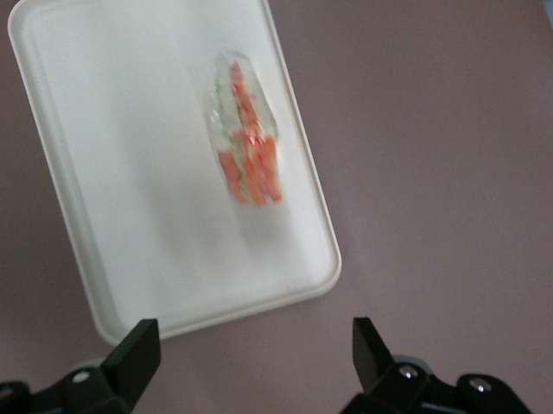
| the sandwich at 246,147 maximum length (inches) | 6.5 |
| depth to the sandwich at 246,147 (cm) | 33.1 |
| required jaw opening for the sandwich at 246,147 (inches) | 2.7 |
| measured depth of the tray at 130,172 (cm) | 35.5 |
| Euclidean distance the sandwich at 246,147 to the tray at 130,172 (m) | 0.131 |
